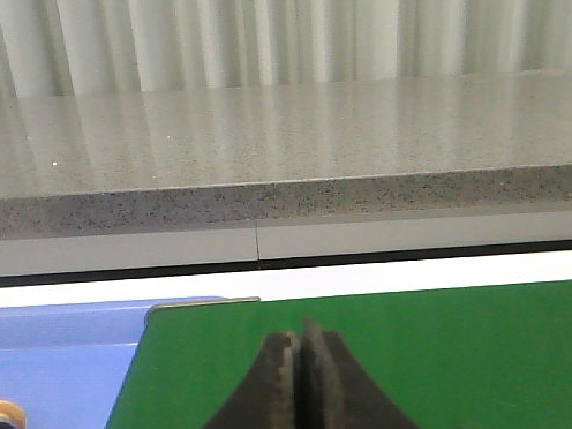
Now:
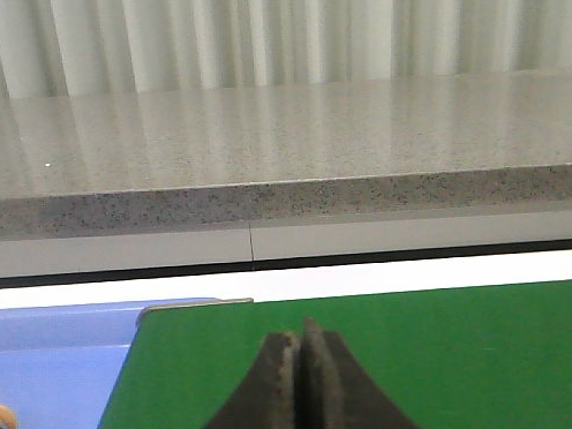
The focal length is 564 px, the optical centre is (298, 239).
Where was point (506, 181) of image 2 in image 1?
[512, 181]
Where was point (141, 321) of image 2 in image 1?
[148, 319]
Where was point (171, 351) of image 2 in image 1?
[178, 349]
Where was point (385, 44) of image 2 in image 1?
[391, 44]
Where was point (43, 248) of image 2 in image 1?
[50, 247]
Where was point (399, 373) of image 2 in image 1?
[406, 371]
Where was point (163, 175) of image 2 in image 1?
[169, 175]
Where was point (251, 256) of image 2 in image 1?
[257, 255]
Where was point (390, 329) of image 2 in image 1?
[396, 328]
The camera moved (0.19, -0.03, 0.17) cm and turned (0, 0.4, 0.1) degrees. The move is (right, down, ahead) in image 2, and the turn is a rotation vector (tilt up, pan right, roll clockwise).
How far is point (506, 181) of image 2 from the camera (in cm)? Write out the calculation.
Same point in image 1: (512, 181)
Lens distortion: small
With the camera's turn undone = (512, 181) rotated by (0, -0.4, -0.1) degrees = (507, 181)
Shift in x = 507 - 506 = 1 px, too small to triangulate
Estimated depth ~ 55.9 cm
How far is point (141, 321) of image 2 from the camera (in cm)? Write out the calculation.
Same point in image 1: (148, 319)
Lens distortion: small
With the camera's turn undone = (148, 319) rotated by (0, -0.4, -0.1) degrees = (144, 319)
Shift in x = 144 - 141 = 3 px, too small to triangulate
Estimated depth ~ 37.8 cm
